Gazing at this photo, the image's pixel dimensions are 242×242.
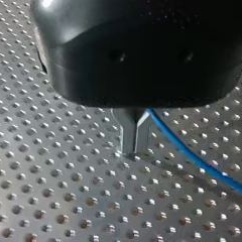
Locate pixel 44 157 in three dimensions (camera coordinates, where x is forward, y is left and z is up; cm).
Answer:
(29.1, 7.3, -3.5)

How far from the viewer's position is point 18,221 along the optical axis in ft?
0.83

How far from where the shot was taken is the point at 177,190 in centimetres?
27.2

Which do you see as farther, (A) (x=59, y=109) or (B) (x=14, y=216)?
(A) (x=59, y=109)

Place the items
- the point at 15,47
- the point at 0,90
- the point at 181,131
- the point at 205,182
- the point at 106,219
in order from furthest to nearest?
the point at 15,47 → the point at 0,90 → the point at 181,131 → the point at 205,182 → the point at 106,219

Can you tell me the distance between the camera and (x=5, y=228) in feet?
0.82

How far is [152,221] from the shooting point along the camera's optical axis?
0.837 feet

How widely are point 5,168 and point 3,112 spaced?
2.91 inches

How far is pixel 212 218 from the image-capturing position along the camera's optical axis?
257mm

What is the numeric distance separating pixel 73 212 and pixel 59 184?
0.03 m

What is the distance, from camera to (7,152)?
0.29m

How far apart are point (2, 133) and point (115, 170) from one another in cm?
12.3

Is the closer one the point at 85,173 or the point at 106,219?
the point at 106,219

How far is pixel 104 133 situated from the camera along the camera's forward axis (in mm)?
309

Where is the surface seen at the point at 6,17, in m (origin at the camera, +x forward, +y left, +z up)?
(0.426, 0.158, 0.143)

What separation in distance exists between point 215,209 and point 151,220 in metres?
0.06

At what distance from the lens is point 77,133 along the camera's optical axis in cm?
30.9
